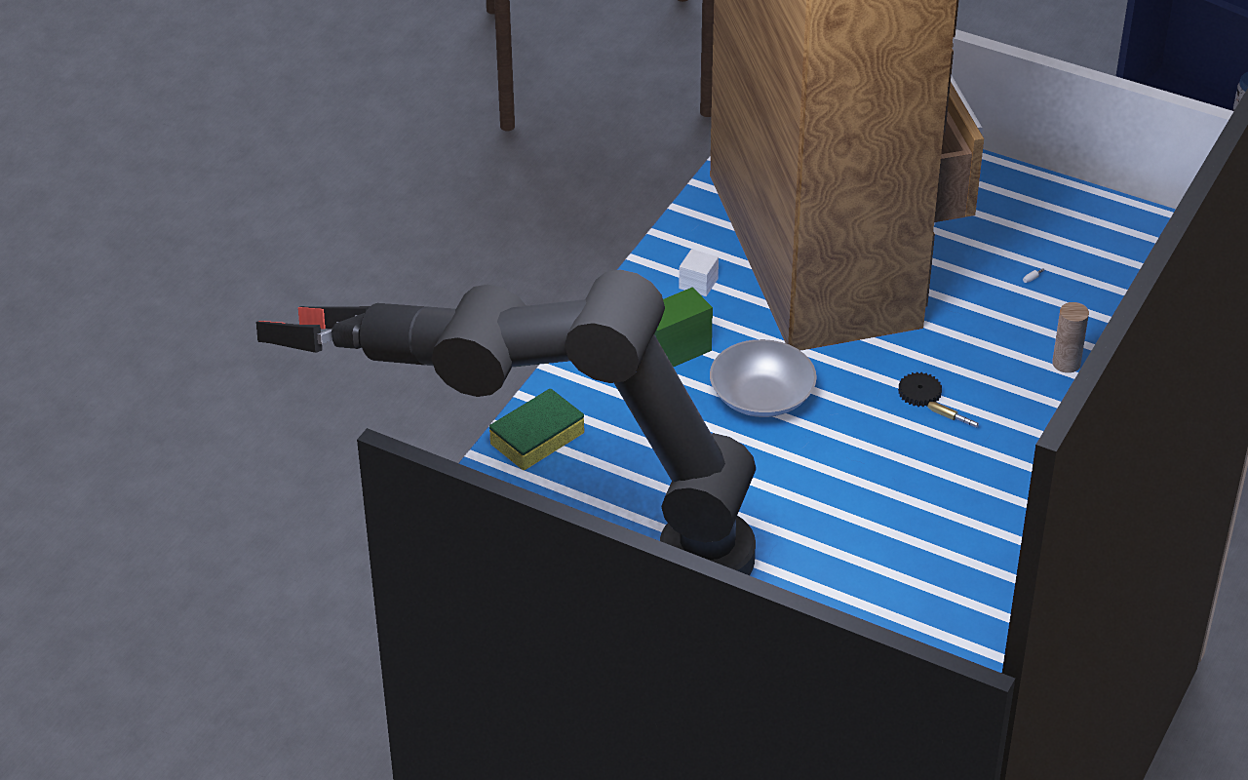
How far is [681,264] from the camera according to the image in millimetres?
3210

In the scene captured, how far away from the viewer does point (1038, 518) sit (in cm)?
240.0

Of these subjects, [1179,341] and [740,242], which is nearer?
[1179,341]

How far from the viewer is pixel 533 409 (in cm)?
302.9

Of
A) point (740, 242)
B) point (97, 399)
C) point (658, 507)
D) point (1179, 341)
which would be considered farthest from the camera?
point (97, 399)

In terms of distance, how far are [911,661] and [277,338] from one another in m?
0.78

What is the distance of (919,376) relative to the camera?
122.06 inches

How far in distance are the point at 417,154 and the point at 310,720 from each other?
1350mm

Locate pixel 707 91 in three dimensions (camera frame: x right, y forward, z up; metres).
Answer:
(0.156, 4.829, 0.561)

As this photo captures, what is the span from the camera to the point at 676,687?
277.3 centimetres

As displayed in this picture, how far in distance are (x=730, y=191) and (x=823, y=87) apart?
0.44m

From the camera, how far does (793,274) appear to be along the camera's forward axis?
306.9 centimetres

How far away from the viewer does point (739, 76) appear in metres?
3.15

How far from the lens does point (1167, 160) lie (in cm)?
333.4

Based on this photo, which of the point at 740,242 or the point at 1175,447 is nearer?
the point at 1175,447

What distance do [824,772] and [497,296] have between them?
2.013 feet

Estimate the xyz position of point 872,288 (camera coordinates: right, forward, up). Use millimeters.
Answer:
(300, 3107, 123)
